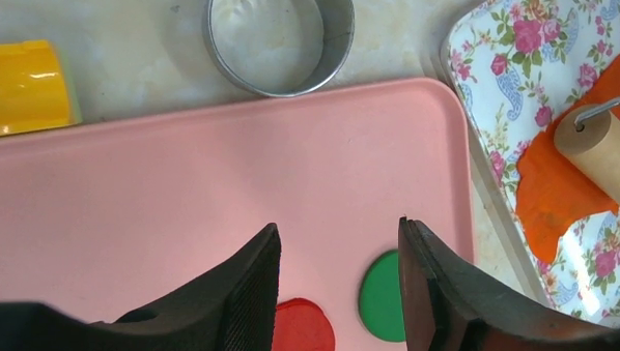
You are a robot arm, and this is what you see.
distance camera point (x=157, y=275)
around 0.238 metres
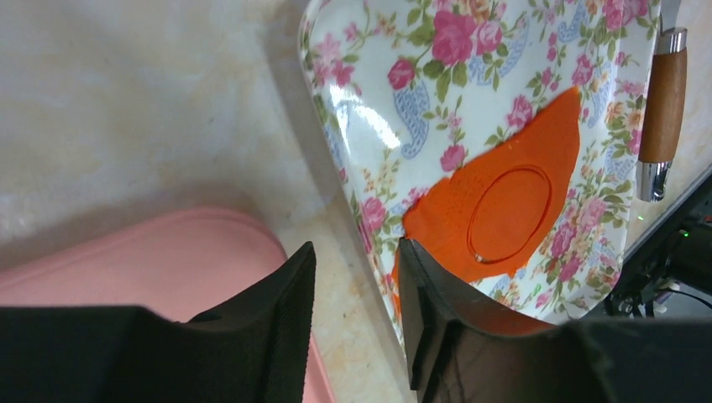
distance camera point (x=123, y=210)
around 0.127 metres
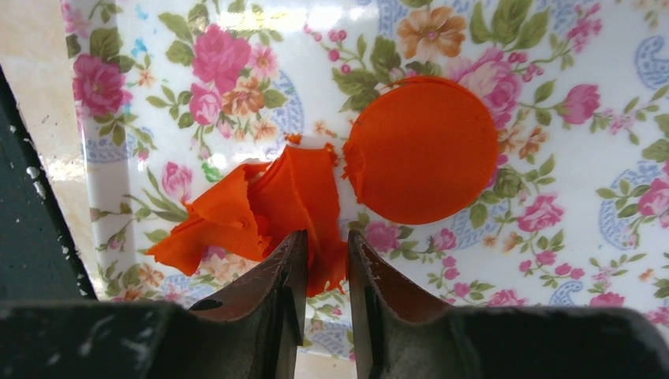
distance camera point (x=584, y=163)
around 0.145 metres
